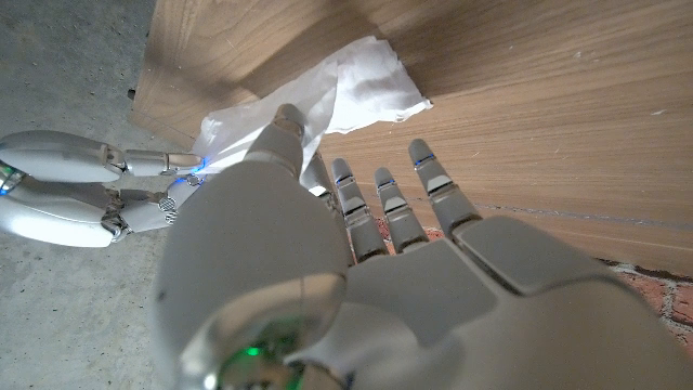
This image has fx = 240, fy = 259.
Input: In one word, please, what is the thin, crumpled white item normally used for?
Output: Wiping
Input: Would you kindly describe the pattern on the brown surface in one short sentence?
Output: It has a streaky wood-grain pattern.
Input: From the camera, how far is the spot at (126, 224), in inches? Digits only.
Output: 9
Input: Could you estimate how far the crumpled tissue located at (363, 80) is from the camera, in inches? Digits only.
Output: 7
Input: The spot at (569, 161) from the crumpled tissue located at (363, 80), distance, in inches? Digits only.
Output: 8
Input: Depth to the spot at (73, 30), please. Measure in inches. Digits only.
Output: 26
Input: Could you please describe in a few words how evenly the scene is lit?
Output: Unevenly, with bright and shadowed areas
